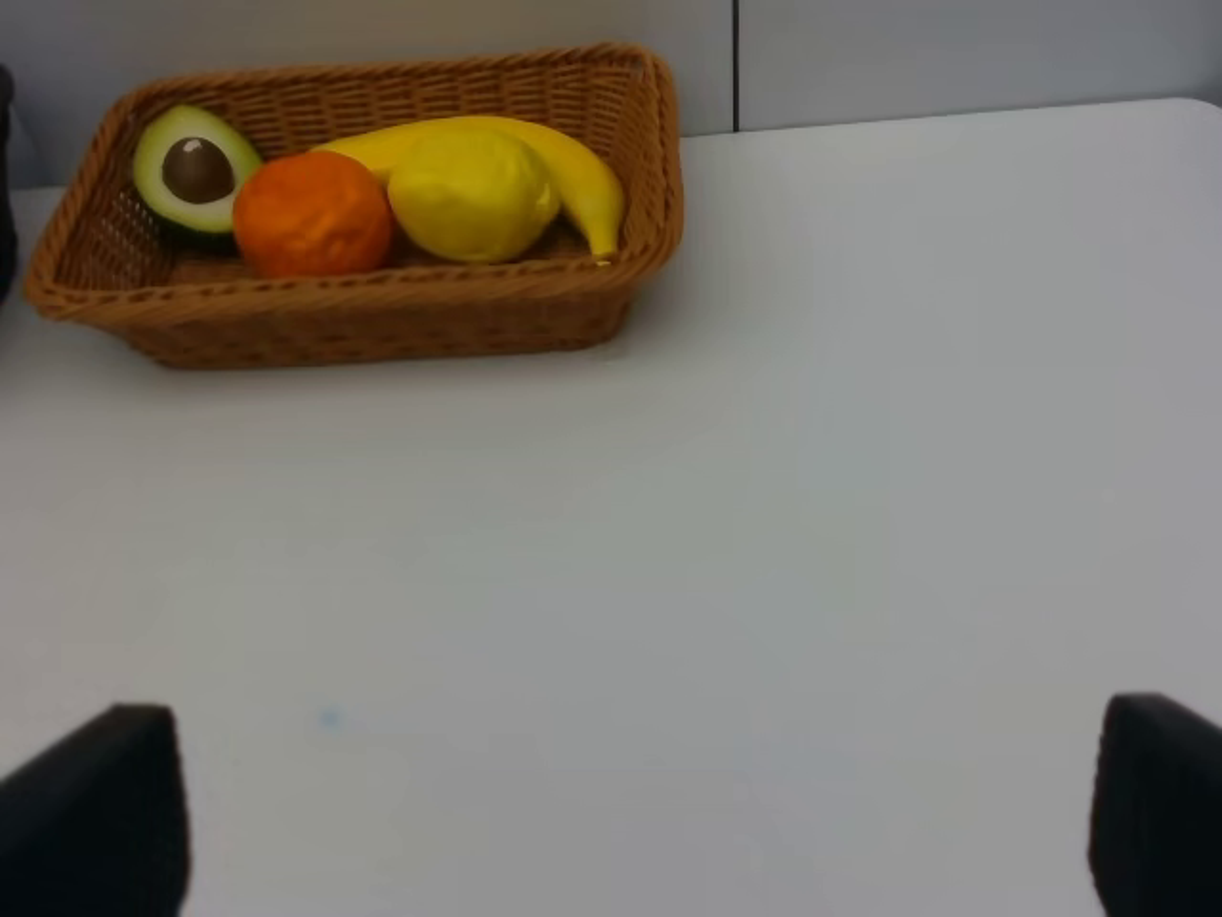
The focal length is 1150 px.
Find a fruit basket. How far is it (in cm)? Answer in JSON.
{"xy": [111, 272], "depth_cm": 56.4}
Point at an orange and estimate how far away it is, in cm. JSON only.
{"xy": [312, 214], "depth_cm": 53.8}
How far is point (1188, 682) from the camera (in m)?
0.41
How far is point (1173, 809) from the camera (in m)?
0.10
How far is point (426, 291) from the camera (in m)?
0.49
